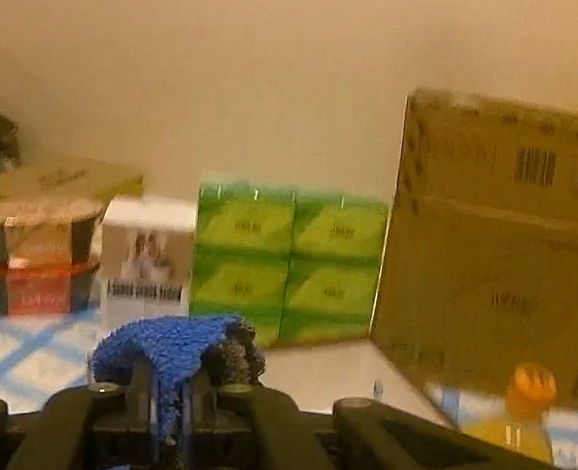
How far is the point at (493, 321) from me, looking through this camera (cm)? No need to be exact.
Looks like 72 centimeters.
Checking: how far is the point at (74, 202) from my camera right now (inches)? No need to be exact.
I'd say 33 inches.
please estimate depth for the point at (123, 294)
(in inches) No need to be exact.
Roughly 30 inches from the viewpoint.
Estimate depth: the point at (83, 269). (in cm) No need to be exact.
I'd estimate 80 centimeters.
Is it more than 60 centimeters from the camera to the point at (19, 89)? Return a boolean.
true
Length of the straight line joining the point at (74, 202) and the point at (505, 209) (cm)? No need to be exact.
Straight line: 65 centimeters.
